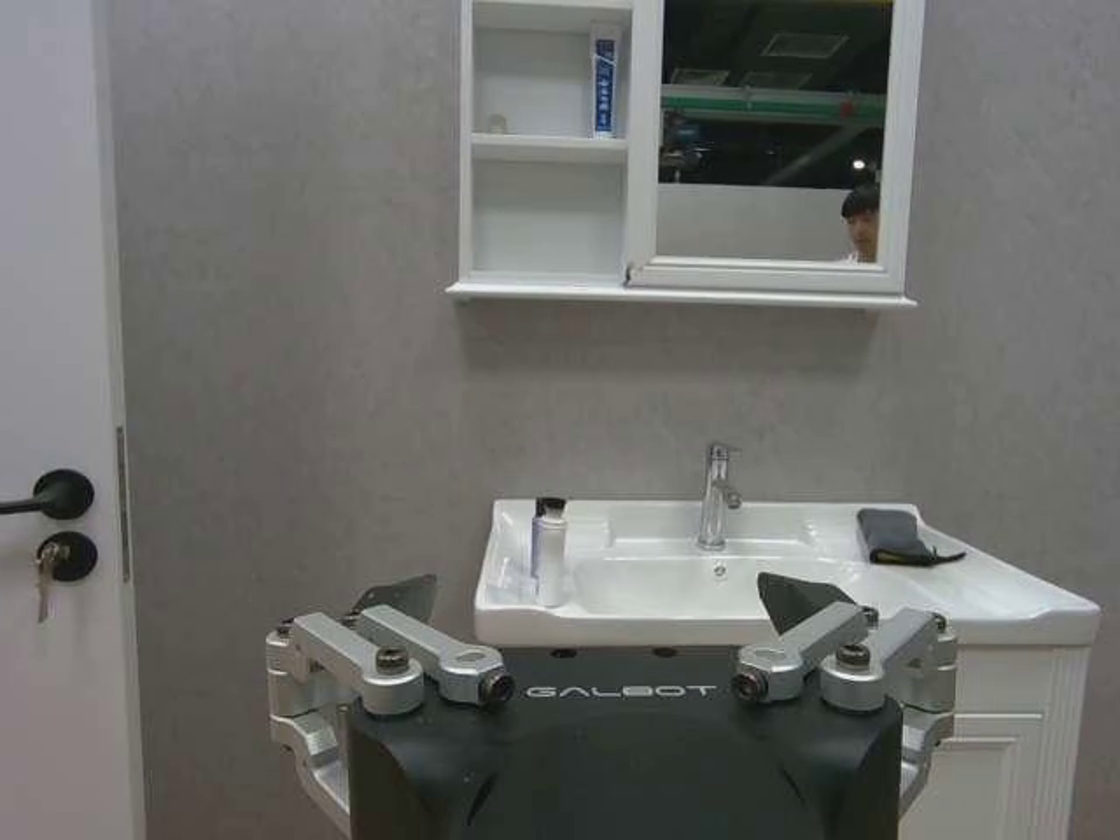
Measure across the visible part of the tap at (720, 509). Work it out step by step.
Physical span ≈ 19.2 cm
Edges: (716, 549), (727, 445)
Span in pixels = √((727 − 716)² + (549 − 445)²) = 105 px
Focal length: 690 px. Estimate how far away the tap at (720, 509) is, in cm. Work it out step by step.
Distance = focal length × physical span / span in pixels = 690 × 19.2 / 105 = 126.2 cm
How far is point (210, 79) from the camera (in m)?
1.139
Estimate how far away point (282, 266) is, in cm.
118.4
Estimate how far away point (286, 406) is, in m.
1.214
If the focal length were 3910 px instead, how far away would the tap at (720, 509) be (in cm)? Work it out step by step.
Distance = focal length × physical span / span in pixels = 3910 × 19.2 / 105 = 715.0 cm
